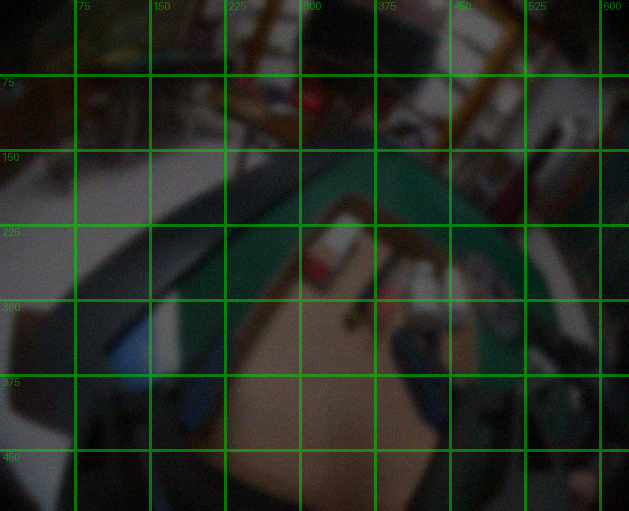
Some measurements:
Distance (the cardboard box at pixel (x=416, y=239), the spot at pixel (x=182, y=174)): 152 centimetres
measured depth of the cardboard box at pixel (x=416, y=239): 29 centimetres
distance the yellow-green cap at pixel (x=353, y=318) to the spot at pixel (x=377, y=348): 4 centimetres
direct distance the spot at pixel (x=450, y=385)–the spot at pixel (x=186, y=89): 198 centimetres
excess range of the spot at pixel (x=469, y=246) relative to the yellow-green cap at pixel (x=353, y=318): 23 centimetres
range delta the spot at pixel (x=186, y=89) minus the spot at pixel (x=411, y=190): 75 centimetres
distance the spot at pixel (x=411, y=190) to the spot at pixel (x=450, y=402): 48 centimetres
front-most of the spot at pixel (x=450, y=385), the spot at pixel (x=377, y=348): The spot at pixel (x=450, y=385)
